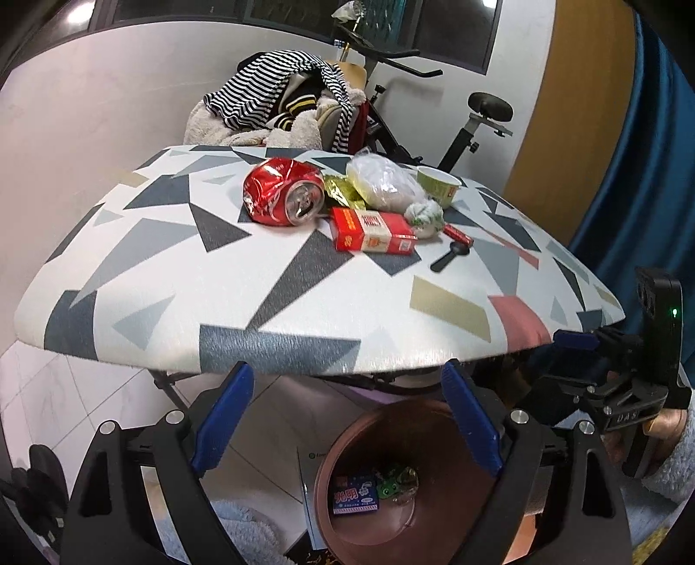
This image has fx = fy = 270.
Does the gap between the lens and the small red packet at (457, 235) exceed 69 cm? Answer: no
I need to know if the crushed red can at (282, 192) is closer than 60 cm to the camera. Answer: yes
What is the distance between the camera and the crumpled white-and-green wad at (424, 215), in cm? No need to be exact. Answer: Somewhere near 31 cm.
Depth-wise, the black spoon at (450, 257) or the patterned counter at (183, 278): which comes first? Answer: The patterned counter is closest.
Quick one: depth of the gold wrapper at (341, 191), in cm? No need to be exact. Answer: 33 cm or so.
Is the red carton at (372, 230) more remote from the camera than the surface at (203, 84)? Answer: no
